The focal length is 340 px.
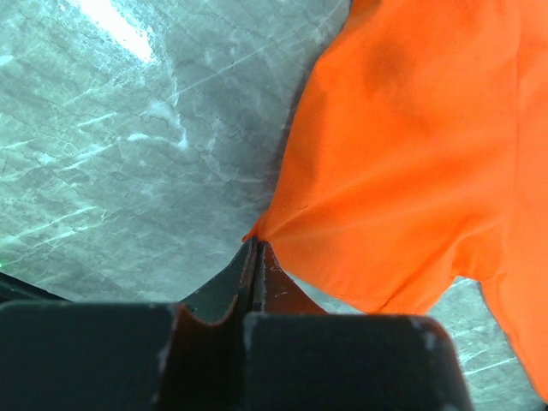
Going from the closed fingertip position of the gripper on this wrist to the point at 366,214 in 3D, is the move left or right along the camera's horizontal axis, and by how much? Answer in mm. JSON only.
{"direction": "right", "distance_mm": 53}

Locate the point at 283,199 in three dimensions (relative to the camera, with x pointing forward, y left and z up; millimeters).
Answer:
(159, -5, 4)

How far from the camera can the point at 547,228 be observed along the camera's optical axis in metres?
0.21

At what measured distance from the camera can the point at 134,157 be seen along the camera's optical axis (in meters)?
0.14

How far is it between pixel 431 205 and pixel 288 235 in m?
0.08

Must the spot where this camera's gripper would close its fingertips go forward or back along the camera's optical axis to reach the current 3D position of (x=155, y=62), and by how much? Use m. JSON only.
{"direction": "back", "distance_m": 0.025}

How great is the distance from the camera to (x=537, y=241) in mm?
211

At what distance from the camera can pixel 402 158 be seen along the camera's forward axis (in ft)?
0.52

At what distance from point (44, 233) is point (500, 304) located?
11.78 inches

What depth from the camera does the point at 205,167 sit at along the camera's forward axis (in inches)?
6.00

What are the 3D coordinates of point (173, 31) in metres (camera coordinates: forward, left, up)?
(0.119, 0.036, 0.063)

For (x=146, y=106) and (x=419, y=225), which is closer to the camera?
(x=146, y=106)

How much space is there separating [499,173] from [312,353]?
18.3 centimetres

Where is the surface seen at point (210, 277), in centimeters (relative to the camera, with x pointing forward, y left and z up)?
(19.4, 3.6, -4.1)

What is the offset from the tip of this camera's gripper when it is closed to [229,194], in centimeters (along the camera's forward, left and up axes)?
(1.4, 1.5, 2.4)

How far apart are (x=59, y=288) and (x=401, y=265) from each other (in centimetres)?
19.3

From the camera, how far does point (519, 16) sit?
0.13 metres

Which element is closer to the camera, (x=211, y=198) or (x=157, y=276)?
(x=211, y=198)

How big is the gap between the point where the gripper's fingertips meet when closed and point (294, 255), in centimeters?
3.3

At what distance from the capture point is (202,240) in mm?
177

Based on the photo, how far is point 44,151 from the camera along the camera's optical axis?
0.14 metres

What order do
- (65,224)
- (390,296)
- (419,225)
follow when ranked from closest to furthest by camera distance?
1. (65,224)
2. (419,225)
3. (390,296)

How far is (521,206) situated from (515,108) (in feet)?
0.21

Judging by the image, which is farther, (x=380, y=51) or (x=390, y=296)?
(x=390, y=296)

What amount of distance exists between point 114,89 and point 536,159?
205 mm

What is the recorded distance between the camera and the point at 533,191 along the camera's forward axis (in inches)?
7.32

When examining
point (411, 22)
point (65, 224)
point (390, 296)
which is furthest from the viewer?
point (390, 296)
